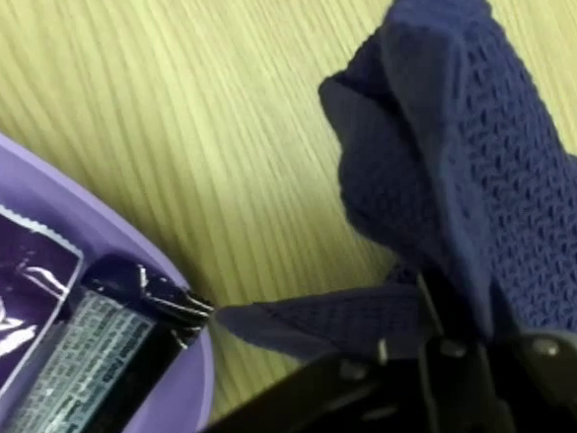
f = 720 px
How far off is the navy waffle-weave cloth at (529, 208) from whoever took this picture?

6.4 in

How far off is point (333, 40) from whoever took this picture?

12.7 in

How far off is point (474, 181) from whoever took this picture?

6.1 in

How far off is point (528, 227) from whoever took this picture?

6.5 in

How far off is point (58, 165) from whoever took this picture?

10.8 in

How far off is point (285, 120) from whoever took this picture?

12.3 in

